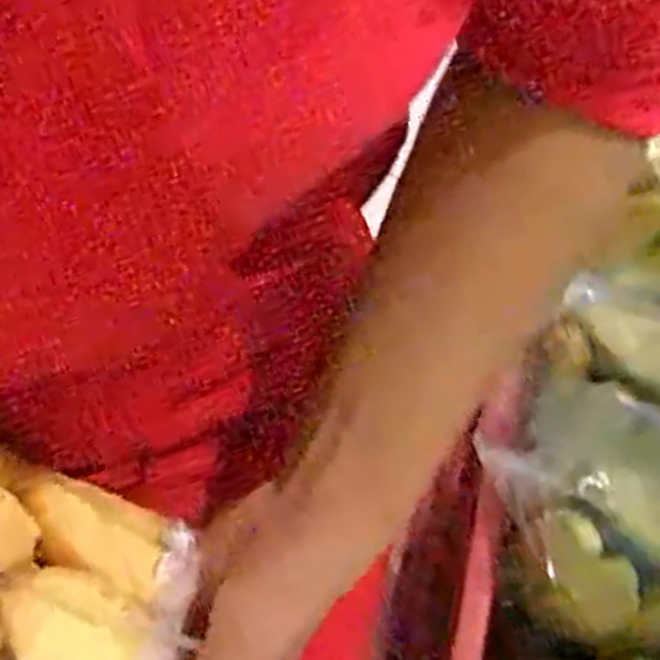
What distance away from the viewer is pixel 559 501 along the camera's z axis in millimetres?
498

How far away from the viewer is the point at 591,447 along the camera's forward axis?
52.3 cm

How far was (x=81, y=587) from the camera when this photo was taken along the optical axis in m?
0.324

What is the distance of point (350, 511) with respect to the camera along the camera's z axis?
1.212 feet

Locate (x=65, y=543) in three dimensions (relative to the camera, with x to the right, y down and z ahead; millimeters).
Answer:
(-96, 77, 326)

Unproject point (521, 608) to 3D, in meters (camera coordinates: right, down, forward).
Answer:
(0.101, 0.150, 0.520)

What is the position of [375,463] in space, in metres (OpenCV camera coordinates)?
(0.016, 0.053, 0.375)

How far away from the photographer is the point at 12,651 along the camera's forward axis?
0.995ft

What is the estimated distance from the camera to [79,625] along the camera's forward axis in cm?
32.3

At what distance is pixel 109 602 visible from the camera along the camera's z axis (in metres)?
0.333

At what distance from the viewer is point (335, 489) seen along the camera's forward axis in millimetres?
371

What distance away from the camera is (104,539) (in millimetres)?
345
